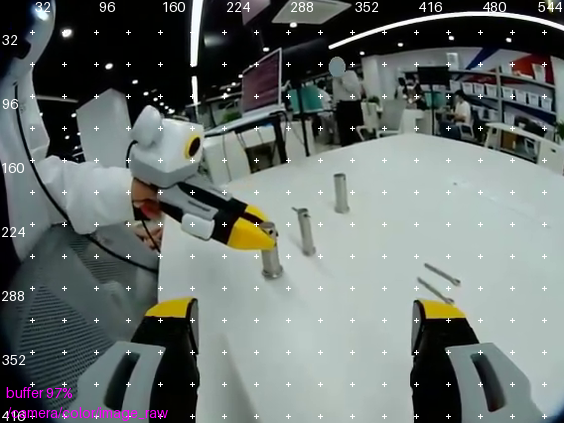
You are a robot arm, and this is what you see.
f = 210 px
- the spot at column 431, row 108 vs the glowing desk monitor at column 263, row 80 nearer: the glowing desk monitor at column 263, row 80
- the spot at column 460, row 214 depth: 25.9 centimeters
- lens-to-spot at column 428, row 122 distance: 277.8 centimeters
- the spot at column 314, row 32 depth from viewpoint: 301.5 centimeters
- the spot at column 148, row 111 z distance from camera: 15.8 centimeters
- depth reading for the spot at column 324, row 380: 12.4 centimeters
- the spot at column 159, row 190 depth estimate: 18.3 centimeters
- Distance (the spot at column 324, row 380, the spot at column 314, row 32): 471.1 centimeters
